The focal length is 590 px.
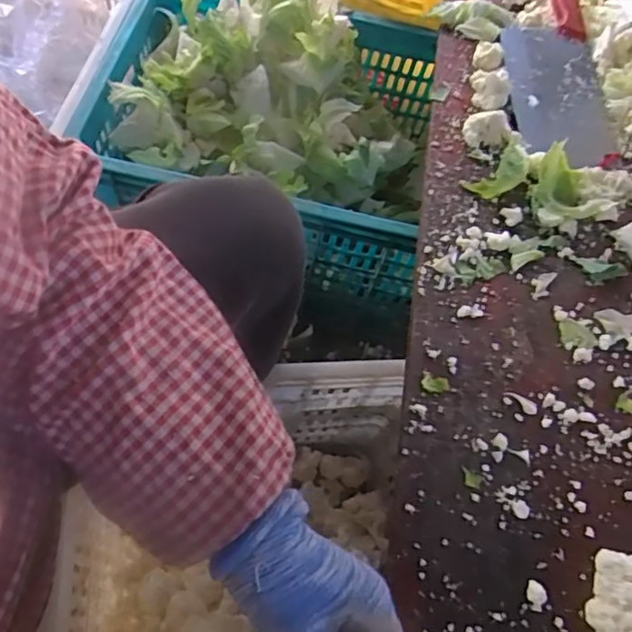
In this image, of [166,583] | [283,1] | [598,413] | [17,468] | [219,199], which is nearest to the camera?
[17,468]

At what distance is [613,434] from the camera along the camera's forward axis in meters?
0.46

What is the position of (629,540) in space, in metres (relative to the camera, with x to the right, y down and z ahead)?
(0.217, 0.155, 0.423)

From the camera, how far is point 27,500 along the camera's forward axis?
323 millimetres

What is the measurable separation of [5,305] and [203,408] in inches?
4.17

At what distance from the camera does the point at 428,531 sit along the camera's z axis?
0.41 meters

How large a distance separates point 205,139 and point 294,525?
571 millimetres

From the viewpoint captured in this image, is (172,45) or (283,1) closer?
(283,1)

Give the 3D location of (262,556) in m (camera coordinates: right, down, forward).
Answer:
(-0.027, 0.118, 0.294)

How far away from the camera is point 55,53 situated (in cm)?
87.4

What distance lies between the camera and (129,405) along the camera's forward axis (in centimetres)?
28.9

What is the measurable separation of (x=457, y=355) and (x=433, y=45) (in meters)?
0.44

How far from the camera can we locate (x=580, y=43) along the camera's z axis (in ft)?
2.07

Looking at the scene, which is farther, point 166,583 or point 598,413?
point 166,583

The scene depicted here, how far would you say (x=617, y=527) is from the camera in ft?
1.40

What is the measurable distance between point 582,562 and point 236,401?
0.28 meters

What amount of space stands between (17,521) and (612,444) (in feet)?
1.33

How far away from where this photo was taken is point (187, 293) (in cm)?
33.7

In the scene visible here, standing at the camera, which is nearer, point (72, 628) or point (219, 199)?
point (219, 199)

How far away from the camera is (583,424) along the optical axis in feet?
1.50

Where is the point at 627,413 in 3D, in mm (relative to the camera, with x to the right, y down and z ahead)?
(240, 75, 467)

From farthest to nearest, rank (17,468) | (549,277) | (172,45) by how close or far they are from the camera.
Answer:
1. (172,45)
2. (549,277)
3. (17,468)

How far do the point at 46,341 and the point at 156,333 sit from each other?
0.05 m
